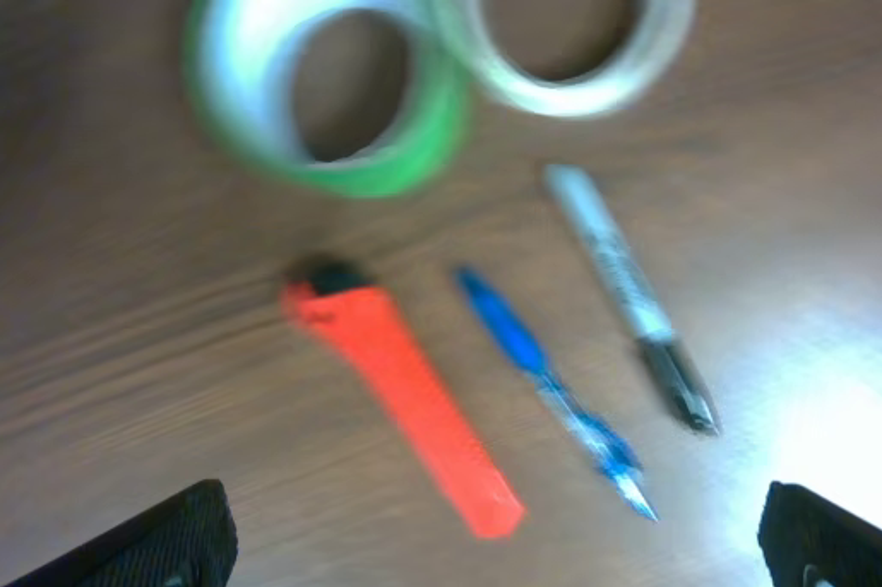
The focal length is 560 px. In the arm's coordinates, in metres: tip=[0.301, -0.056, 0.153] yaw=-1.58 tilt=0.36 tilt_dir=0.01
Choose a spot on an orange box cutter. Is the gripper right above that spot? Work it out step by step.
Orange box cutter: at (345, 308)
Going straight down, the gripper lands at: (506, 359)
Error right in the picture ≈ -0.070 m
Error up in the picture ≈ 0.024 m
Picture right, in the arm's axes = (cos(yaw), sin(yaw)) = (cos(-1.58), sin(-1.58)) = (-0.009, -1.000)
Picture up, in the arm's axes = (-sin(yaw), cos(yaw)) = (1.000, -0.009)
Move = error right × picture right + error up × picture up = -0.070 × (-0.009, -1.000) + 0.024 × (1.000, -0.009) = (0.025, 0.070) m
Goal = tip + move = (0.301, -0.056) + (0.025, 0.070) = (0.326, 0.014) m
Length of the move = √(0.025² + 0.070²) = 0.074 m
Lined up (within 0.02 m)? 0.074 ≥ 0.02, so no
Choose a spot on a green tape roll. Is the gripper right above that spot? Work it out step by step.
Green tape roll: at (250, 35)
Going straight down, the gripper lands at: (506, 359)
Error right in the picture ≈ -0.098 m
Error up in the picture ≈ 0.131 m
Picture right, in the arm's axes = (cos(yaw), sin(yaw)) = (cos(-1.58), sin(-1.58)) = (-0.009, -1.000)
Picture up, in the arm's axes = (-sin(yaw), cos(yaw)) = (1.000, -0.009)
Move = error right × picture right + error up × picture up = -0.098 × (-0.009, -1.000) + 0.131 × (1.000, -0.009) = (0.132, 0.097) m
Goal = tip + move = (0.301, -0.056) + (0.132, 0.097) = (0.433, 0.041) m
Length of the move = √(0.132² + 0.097²) = 0.164 m
Lined up (within 0.02 m)? 0.164 ≥ 0.02, so no
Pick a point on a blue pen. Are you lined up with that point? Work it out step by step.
Blue pen: at (607, 447)
Going straight down, the gripper lands at: (506, 359)
Error right in the picture ≈ 0.046 m
Error up in the picture ≈ -0.041 m
Picture right, in the arm's axes = (cos(yaw), sin(yaw)) = (cos(-1.58), sin(-1.58)) = (-0.009, -1.000)
Picture up, in the arm's axes = (-sin(yaw), cos(yaw)) = (1.000, -0.009)
Move = error right × picture right + error up × picture up = 0.046 × (-0.009, -1.000) + (-0.041) × (1.000, -0.009) = (-0.041, -0.046) m
Goal = tip + move = (0.301, -0.056) + (-0.041, -0.046) = (0.260, -0.102) m
Length of the move = √((-0.041)² + (-0.046)²) = 0.062 m
Lined up (within 0.02 m)? 0.062 ≥ 0.02, so no
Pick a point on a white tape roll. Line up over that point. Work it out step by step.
White tape roll: at (588, 94)
Going straight down, the gripper lands at: (506, 359)
Error right in the picture ≈ 0.034 m
Error up in the picture ≈ 0.114 m
Picture right, in the arm's axes = (cos(yaw), sin(yaw)) = (cos(-1.58), sin(-1.58)) = (-0.009, -1.000)
Picture up, in the arm's axes = (-sin(yaw), cos(yaw)) = (1.000, -0.009)
Move = error right × picture right + error up × picture up = 0.034 × (-0.009, -1.000) + 0.114 × (1.000, -0.009) = (0.114, -0.035) m
Goal = tip + move = (0.301, -0.056) + (0.114, -0.035) = (0.415, -0.091) m
Length of the move = √(0.114² + (-0.035)²) = 0.119 m
Lined up before moving (within 0.02 m)? 0.119 ≥ 0.02, so no
